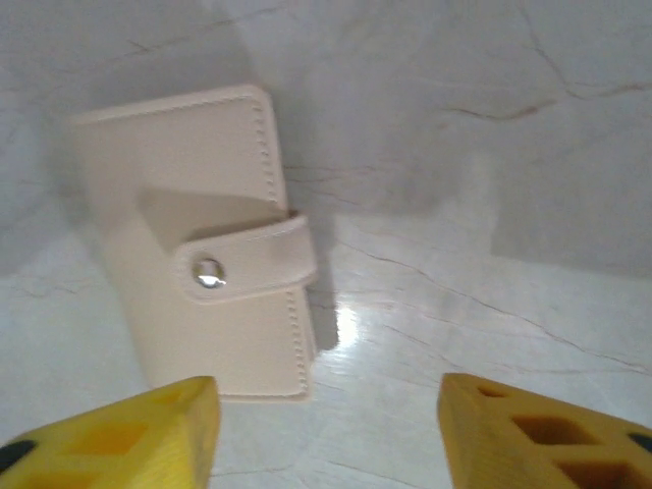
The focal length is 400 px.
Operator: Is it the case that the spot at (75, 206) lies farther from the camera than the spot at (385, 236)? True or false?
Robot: true
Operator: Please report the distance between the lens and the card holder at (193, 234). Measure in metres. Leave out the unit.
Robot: 0.128
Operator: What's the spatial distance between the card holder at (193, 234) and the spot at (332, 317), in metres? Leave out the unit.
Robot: 0.057
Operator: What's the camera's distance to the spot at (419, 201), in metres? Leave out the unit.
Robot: 0.126
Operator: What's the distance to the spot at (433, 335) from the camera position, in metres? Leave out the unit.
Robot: 0.138
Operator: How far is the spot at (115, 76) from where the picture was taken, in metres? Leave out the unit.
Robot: 0.144
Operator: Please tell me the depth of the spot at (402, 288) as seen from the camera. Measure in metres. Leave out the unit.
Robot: 0.136
